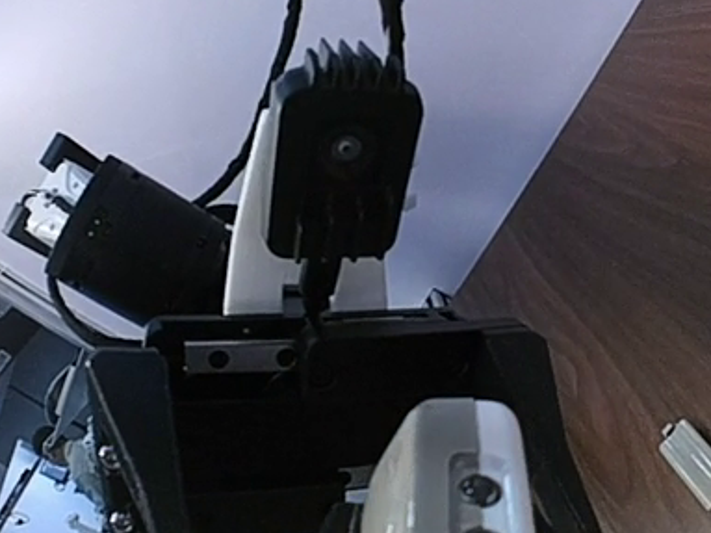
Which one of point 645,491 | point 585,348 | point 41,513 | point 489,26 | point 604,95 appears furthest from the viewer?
point 41,513

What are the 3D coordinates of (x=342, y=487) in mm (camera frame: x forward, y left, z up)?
(183, 5, -66)

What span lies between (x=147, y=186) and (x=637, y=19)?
0.616m

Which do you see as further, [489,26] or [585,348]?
[489,26]

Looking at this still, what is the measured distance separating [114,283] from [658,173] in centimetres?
42.3

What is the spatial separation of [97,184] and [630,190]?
430mm

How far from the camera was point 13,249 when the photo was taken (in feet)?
2.573

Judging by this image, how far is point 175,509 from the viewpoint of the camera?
118 mm

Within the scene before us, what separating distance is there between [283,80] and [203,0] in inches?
25.03

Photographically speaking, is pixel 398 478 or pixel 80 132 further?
pixel 80 132

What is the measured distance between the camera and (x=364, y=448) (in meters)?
0.186

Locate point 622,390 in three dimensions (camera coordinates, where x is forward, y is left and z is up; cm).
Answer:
(39.4, -17.7, -8.7)

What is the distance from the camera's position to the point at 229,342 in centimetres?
17.3

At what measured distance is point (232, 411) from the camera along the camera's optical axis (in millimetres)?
177

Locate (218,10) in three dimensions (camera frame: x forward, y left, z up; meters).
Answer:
(0.692, 0.168, 0.297)

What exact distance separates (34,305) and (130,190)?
0.687 meters

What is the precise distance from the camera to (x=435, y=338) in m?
0.175

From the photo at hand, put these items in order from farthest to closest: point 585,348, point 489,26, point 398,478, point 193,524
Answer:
point 489,26
point 585,348
point 193,524
point 398,478

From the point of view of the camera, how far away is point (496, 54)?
2.343 ft

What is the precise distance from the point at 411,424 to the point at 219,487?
4.45 inches

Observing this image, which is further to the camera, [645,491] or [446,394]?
[645,491]

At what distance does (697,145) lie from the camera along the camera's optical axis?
16.94 inches

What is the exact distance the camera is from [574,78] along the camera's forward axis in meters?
0.723
